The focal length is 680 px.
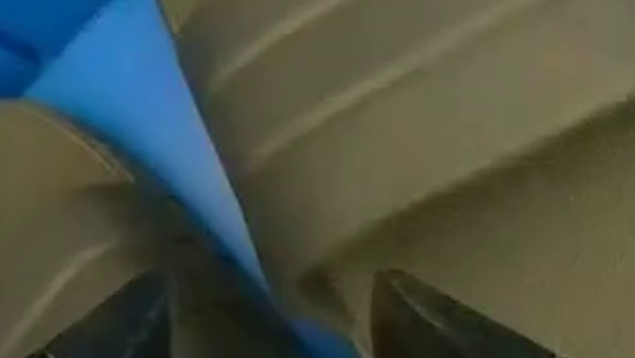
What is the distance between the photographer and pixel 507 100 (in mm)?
126

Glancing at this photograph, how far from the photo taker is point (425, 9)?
135mm

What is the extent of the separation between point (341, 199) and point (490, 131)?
0.028 metres

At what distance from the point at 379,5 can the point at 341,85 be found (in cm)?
1.8

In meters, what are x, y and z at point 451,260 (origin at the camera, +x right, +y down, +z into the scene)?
(0.025, 0.016, 0.141)

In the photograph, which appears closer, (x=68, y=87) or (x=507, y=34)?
(x=507, y=34)

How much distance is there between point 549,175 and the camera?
0.469ft

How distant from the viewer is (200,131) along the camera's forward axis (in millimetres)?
183

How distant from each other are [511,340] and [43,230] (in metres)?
0.117

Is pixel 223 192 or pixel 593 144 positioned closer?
pixel 593 144

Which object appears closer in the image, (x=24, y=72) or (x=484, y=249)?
(x=484, y=249)

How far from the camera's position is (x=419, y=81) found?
0.131 metres

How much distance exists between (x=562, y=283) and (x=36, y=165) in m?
0.126

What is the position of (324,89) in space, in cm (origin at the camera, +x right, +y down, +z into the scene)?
(0.1, -1.8, 13.7)

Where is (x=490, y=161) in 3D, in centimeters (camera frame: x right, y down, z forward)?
(2.9, -0.3, 12.4)

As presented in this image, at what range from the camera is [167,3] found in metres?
0.162

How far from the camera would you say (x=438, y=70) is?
131 mm

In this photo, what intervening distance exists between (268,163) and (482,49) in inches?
1.77

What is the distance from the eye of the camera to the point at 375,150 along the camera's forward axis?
0.129 metres

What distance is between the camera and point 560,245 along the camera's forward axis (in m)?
0.140
